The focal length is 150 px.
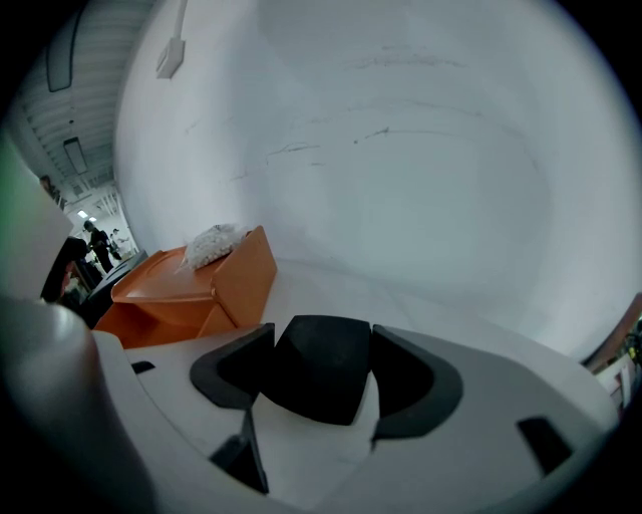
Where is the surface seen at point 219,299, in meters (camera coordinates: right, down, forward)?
(-0.081, 0.035, 0.104)

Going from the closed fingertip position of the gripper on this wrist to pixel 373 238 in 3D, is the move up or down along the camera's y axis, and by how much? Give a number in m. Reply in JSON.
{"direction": "up", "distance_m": 0.074}

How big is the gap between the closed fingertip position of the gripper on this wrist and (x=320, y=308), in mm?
65

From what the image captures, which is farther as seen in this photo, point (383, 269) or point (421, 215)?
point (383, 269)

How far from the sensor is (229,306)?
0.370ft

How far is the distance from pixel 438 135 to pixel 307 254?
0.23m

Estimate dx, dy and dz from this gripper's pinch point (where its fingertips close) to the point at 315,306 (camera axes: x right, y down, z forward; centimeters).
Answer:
(0.0, 0.8, 6.8)

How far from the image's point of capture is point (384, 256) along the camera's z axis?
0.20m

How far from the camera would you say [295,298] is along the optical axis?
19.0 cm

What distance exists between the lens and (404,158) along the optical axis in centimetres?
13.4

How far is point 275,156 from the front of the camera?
0.19 meters

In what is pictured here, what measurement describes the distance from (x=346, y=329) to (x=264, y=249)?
0.16 metres

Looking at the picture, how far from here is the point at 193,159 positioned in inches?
9.79

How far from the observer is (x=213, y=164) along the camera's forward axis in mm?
235

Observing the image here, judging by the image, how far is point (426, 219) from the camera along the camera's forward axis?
15.3 cm

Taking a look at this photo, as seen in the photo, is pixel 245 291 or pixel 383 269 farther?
pixel 383 269

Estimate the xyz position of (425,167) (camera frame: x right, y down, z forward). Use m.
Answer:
(0.110, -0.093, 0.129)

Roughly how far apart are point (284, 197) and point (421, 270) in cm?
21.9

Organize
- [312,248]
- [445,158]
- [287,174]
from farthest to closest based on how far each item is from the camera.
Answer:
[312,248] → [287,174] → [445,158]

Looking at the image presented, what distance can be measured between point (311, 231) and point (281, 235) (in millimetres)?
59

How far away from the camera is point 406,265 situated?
188mm

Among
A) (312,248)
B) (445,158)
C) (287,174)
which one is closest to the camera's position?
(445,158)

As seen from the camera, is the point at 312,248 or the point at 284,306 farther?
the point at 312,248

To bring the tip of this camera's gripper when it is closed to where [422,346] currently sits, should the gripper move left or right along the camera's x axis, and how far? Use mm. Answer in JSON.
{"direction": "right", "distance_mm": 63}

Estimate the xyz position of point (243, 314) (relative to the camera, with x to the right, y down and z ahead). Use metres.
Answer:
(-0.074, 0.057, 0.130)

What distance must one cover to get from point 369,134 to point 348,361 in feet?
0.69

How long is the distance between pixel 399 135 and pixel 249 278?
22.4 centimetres
